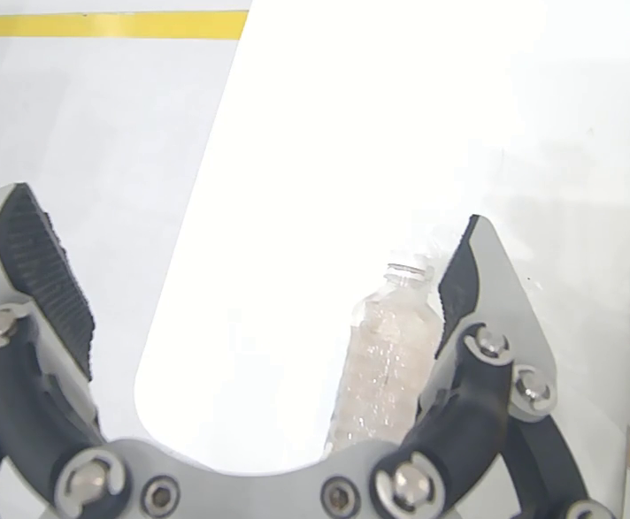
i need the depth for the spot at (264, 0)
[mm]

440 mm or so.

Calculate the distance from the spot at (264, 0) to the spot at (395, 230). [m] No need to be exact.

That's roughly 0.30 m.

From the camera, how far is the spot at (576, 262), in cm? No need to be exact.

Looks like 35 cm.

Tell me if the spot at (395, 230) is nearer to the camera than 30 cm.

no

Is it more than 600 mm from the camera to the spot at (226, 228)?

no

